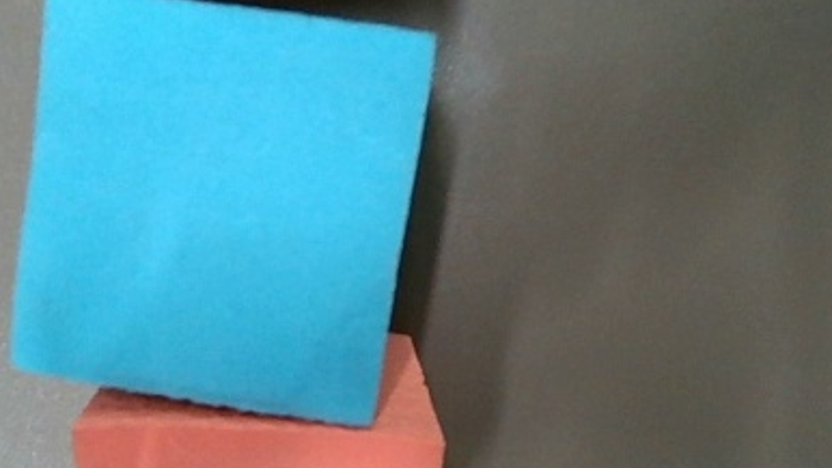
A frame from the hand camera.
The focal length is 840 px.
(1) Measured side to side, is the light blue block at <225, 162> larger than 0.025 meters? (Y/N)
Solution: Y
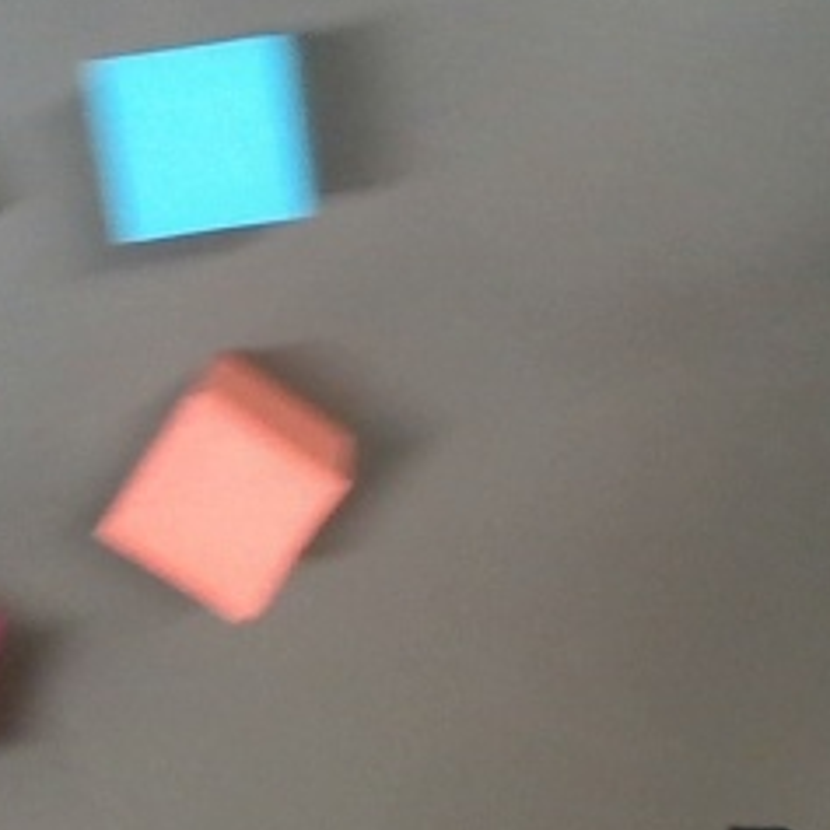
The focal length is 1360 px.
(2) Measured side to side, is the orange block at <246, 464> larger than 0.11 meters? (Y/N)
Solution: N
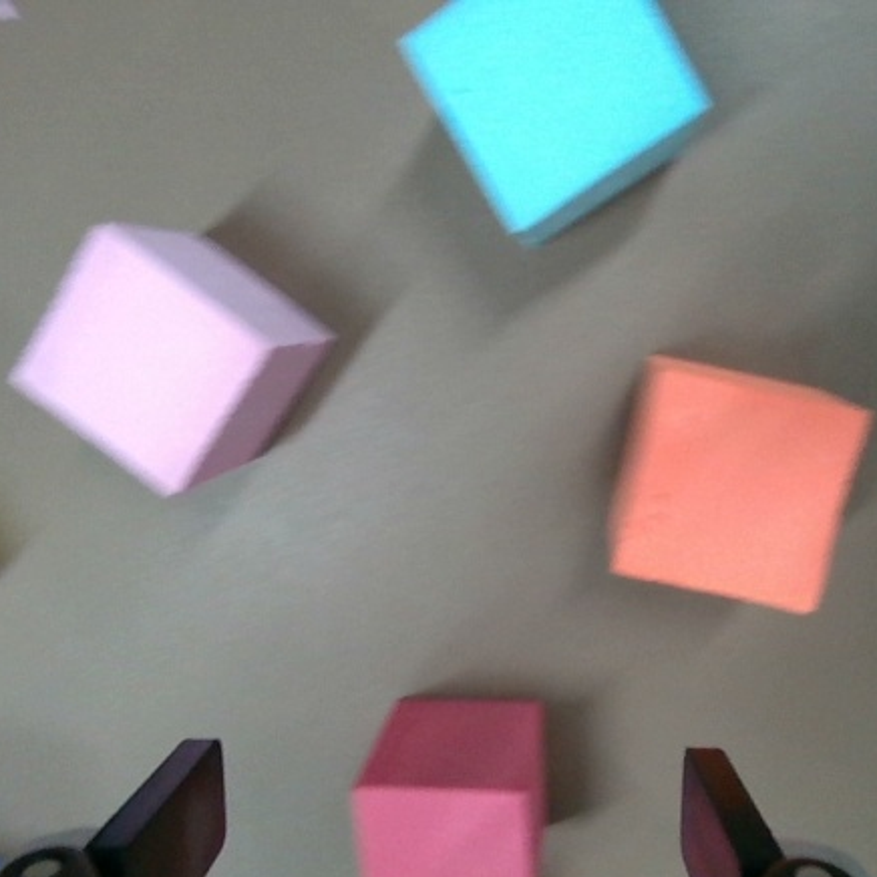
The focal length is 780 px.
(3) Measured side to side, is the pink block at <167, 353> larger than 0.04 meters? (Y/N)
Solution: Y
